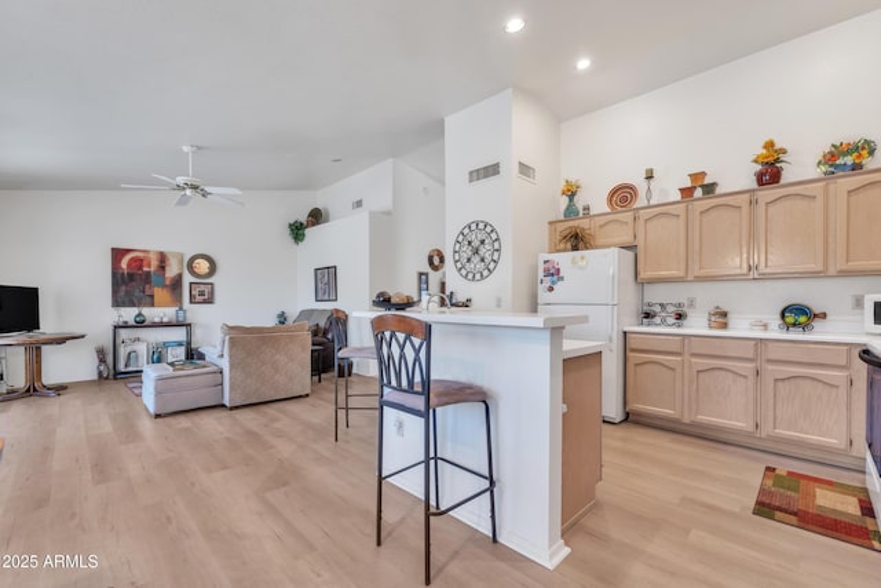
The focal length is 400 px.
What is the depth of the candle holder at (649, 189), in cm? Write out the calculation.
Endpoints: (649, 177), (649, 204)
True size: about 28.0 cm
Size in pixels = 204 - 177 = 27 px
Distance from the camera = focal length * true size / size in pixels = 400 * 28.0 / 27 = 414.8 cm
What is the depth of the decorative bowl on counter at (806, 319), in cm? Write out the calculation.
Endpoints: (779, 316), (826, 317)
True size: about 38.1 cm
Size in pixels = sqrt((826 - 779)^2 + (317 - 316)^2) = 47 px
Distance from the camera = focal length * true size / size in pixels = 400 * 38.1 / 47 = 324.3 cm
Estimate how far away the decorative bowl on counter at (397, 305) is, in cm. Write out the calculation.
Endpoints: (373, 305), (416, 306)
True size: about 29.1 cm
Size in pixels = sqrt((416 - 373)^2 + (306 - 305)^2) = 43 px
Distance from the camera = focal length * true size / size in pixels = 400 * 29.1 / 43 = 270.7 cm
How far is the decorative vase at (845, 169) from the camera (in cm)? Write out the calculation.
Endpoints: (823, 172), (864, 166)
True size: about 31.4 cm
Size in pixels = sqrt((864 - 823)^2 + (172 - 166)^2) = 41 px
Distance from the camera = focal length * true size / size in pixels = 400 * 31.4 / 41 = 306.3 cm
